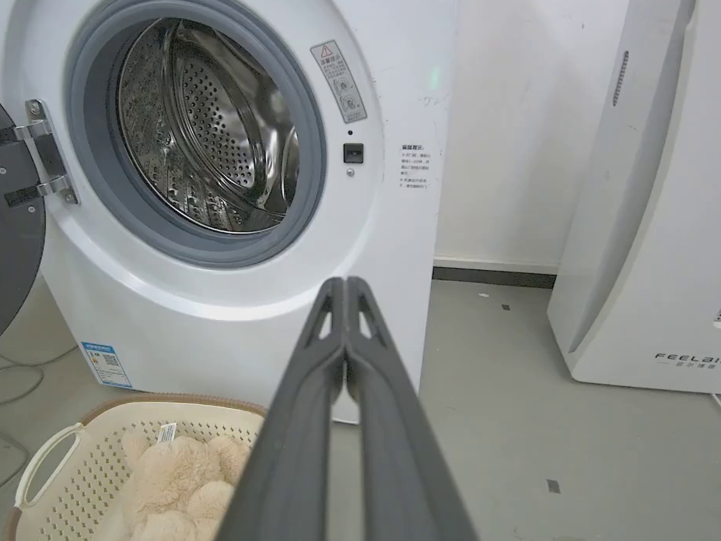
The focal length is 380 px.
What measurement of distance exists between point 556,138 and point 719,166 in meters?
0.381

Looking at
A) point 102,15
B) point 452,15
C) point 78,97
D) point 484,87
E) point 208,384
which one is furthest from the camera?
point 484,87

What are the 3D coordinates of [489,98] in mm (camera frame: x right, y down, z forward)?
(274, -368, 825)

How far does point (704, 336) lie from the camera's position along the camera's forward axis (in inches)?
25.31

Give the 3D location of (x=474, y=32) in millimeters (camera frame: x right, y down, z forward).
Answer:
(229, -479, 767)

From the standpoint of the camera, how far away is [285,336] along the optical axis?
0.560 metres

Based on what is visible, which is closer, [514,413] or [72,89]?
[72,89]

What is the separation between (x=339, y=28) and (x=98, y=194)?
1.286 feet

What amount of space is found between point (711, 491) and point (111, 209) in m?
0.973

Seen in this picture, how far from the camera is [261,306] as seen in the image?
1.818 ft

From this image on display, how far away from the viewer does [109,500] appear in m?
0.526

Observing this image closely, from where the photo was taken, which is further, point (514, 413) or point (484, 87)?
point (484, 87)

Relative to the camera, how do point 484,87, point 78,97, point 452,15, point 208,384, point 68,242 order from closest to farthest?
point 452,15
point 78,97
point 68,242
point 208,384
point 484,87

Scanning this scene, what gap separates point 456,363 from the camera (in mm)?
815

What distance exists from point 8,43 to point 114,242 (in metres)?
0.268

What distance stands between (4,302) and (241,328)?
30.8 centimetres

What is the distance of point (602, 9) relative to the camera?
722mm

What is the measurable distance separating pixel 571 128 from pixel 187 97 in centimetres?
81.9

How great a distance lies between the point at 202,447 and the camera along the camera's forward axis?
517 mm

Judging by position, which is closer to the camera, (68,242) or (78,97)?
(78,97)

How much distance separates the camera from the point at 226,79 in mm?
752

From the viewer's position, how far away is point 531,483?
0.596 metres

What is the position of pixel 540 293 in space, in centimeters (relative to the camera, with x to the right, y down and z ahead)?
(46.8, 6.0, 102.2)
